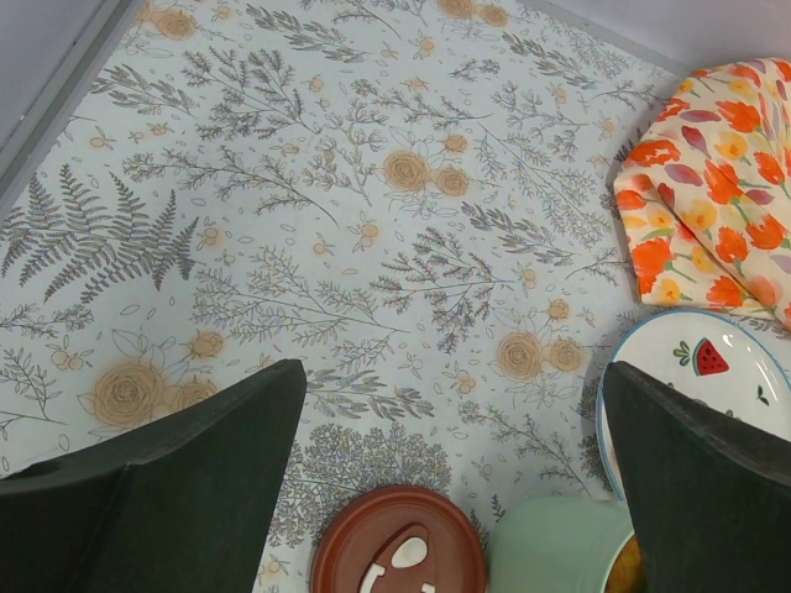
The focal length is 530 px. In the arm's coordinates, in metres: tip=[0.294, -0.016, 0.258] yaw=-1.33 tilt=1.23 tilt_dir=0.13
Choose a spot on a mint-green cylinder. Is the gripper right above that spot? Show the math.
Mint-green cylinder: at (559, 536)
Spot straight below the gripper: (361, 441)
Gap right in the image ≈ 0.103 m
Gap up in the image ≈ -0.058 m
Image right, in the arm's axes = (cos(yaw), sin(yaw)) = (cos(-1.33), sin(-1.33)) = (0.238, -0.971)
Image up, in the arm's axes = (-sin(yaw), cos(yaw)) = (0.971, 0.238)
Move = gap right × image right + gap up × image up = 0.103 × (0.238, -0.971) + (-0.058) × (0.971, 0.238) = (-0.032, -0.114) m
Goal = tip + move = (0.294, -0.016) + (-0.032, -0.114) = (0.262, -0.130) m
Length of the move = √((-0.032)² + (-0.114)²) = 0.118 m
Lined up (within 0.02 m)? 0.118 ≥ 0.02, so no
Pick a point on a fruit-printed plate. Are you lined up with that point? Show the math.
Fruit-printed plate: at (687, 346)
Spot straight below the gripper: (361, 441)
Gap right in the image ≈ 0.280 m
Gap up in the image ≈ 0.086 m
Image right, in the arm's axes = (cos(yaw), sin(yaw)) = (cos(-1.33), sin(-1.33)) = (0.238, -0.971)
Image up, in the arm's axes = (-sin(yaw), cos(yaw)) = (0.971, 0.238)
Move = gap right × image right + gap up × image up = 0.280 × (0.238, -0.971) + 0.086 × (0.971, 0.238) = (0.150, -0.251) m
Goal = tip + move = (0.294, -0.016) + (0.150, -0.251) = (0.444, -0.267) m
Length of the move = √(0.150² + (-0.251)²) = 0.292 m
Lined up (within 0.02 m)? 0.292 ≥ 0.02, so no
